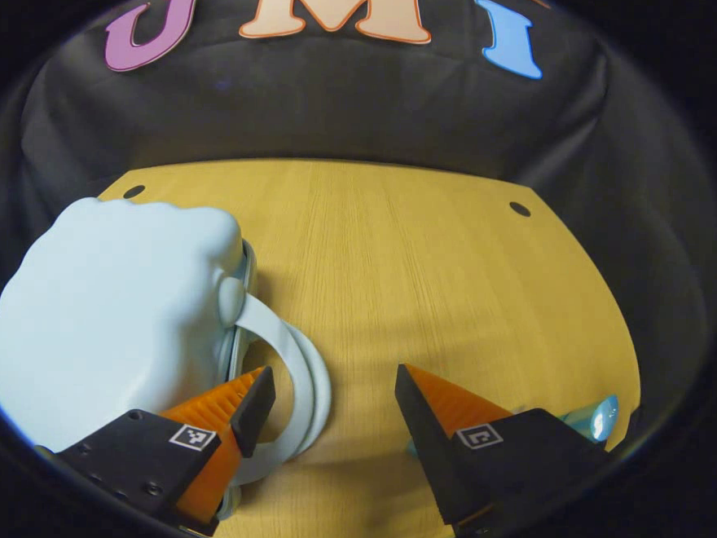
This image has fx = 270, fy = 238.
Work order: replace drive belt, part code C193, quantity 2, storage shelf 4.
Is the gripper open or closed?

It is open

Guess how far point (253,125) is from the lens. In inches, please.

16.5 inches

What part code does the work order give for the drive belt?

C193

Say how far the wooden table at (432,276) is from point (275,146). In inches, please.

16.9 inches

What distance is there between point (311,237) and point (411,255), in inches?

5.5 inches

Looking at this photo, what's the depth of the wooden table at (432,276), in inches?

12.7 inches

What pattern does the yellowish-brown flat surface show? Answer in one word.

Woodgrain

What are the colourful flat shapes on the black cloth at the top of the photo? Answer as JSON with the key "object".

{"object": "letters"}

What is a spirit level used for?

It is used to check whether a surface is level or upright.

